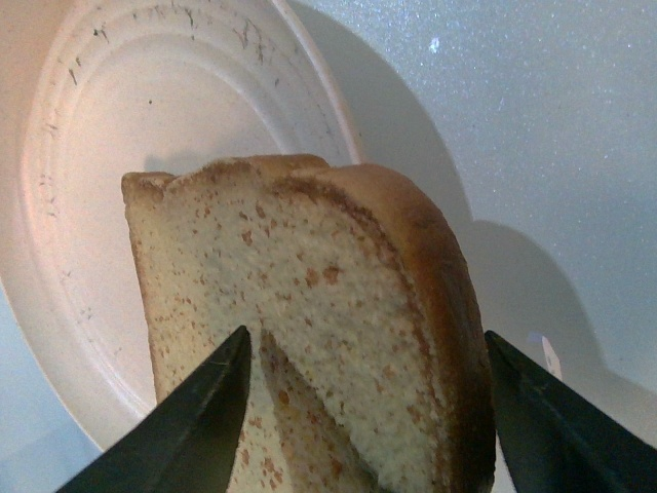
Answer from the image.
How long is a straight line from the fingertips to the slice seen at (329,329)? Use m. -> about 0.018 meters
